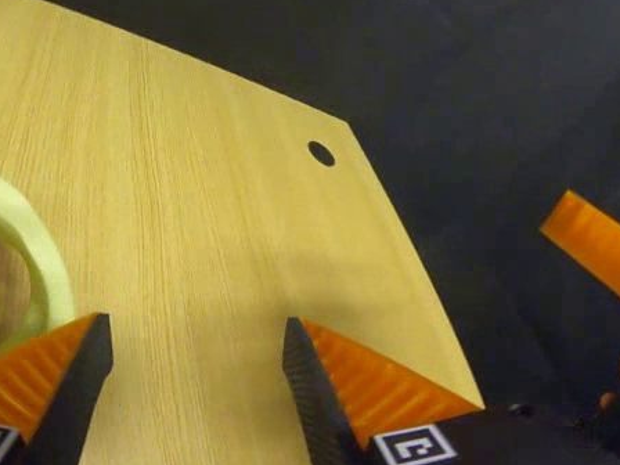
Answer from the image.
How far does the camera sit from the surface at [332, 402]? 0.103 meters
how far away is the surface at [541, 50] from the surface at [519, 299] 0.581 meters
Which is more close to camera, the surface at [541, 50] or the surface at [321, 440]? the surface at [321, 440]
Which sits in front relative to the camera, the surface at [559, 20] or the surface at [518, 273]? the surface at [559, 20]
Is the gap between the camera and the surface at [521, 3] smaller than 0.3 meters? no
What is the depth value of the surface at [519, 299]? 0.896 meters
